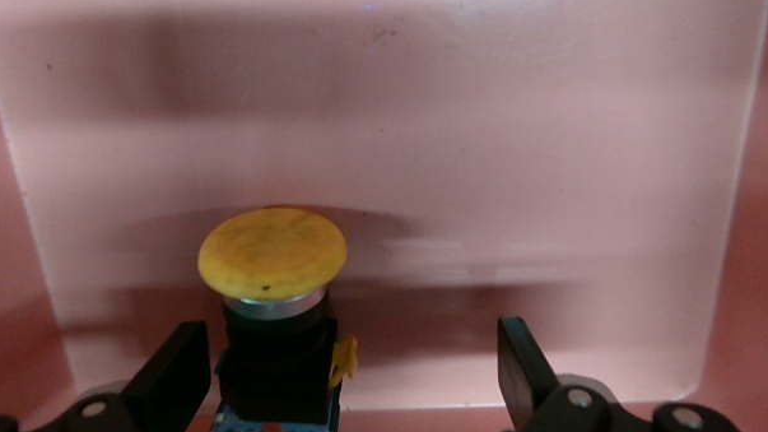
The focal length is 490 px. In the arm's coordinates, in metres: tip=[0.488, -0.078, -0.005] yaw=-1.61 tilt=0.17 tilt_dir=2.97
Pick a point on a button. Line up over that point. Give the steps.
Button: pixel (274, 319)
Spot straight below the gripper: (354, 329)
Error right in the picture ≈ -0.018 m
Error up in the picture ≈ 0.023 m
Picture right, in the arm's axes = (cos(yaw), sin(yaw)) = (cos(-1.61), sin(-1.61)) = (-0.039, -0.999)
Picture up, in the arm's axes = (-sin(yaw), cos(yaw)) = (0.999, -0.039)
Move = error right × picture right + error up × picture up = -0.018 × (-0.039, -0.999) + 0.023 × (0.999, -0.039) = (0.024, 0.017) m
Goal = tip + move = (0.488, -0.078) + (0.024, 0.017) = (0.512, -0.061) m
Distance to move = √(0.024² + 0.017²) = 0.029 m
Lined up already (within 0.02 m)? 0.029 ≥ 0.02, so no
